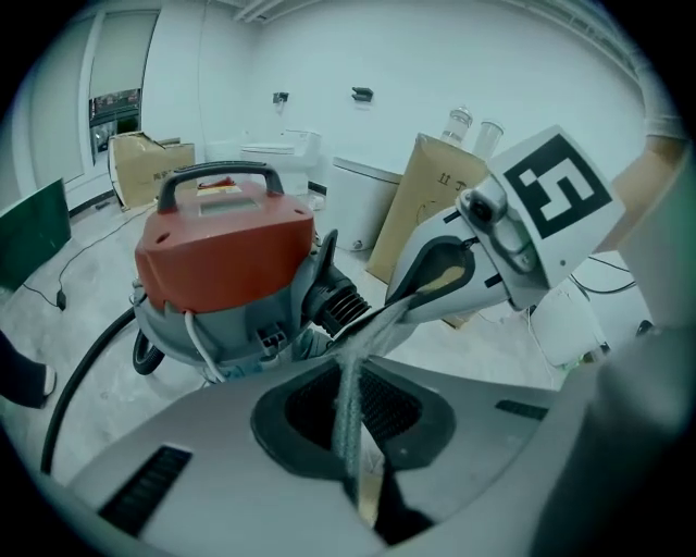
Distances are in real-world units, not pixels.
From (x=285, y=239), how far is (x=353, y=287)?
7.9cm

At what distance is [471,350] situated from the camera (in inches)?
23.70

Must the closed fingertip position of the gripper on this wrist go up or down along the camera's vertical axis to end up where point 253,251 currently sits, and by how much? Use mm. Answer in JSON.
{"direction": "up", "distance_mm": 72}

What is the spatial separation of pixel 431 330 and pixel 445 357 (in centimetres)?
13.0

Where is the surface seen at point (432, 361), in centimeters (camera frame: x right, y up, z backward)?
(32.5, -32.4, -54.0)

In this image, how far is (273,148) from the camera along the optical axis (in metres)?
1.030

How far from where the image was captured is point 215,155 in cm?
147.9

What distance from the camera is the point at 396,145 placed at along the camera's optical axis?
1.158 m

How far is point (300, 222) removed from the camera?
0.141 m

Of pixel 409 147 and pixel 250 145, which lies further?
pixel 409 147

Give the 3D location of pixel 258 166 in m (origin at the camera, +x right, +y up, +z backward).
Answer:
(-0.100, 0.124, -0.153)

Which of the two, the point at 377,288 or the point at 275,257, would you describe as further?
the point at 377,288

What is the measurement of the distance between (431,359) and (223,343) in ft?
2.157

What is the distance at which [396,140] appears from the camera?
113.6 cm

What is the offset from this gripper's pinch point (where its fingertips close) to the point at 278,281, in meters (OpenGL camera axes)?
(-0.070, 0.049, -0.036)

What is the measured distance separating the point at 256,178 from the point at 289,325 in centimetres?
151.8

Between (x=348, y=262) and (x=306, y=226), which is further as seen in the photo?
(x=348, y=262)

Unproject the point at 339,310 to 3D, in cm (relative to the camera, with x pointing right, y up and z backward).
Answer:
(-0.6, -3.1, -14.6)

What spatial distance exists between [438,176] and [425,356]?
65.4 centimetres

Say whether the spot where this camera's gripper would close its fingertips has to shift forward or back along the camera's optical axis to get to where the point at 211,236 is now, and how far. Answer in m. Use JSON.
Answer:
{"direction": "back", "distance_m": 0.019}

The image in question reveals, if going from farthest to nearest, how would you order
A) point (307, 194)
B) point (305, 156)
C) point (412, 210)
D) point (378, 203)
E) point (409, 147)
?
point (307, 194) > point (305, 156) > point (409, 147) > point (378, 203) > point (412, 210)

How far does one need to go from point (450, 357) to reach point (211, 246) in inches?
30.80

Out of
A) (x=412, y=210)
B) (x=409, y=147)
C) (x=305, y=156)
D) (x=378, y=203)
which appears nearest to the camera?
(x=412, y=210)

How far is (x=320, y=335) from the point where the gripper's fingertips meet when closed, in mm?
334

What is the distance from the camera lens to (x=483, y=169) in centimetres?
38.5

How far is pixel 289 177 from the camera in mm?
1365

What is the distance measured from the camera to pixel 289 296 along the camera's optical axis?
163 millimetres
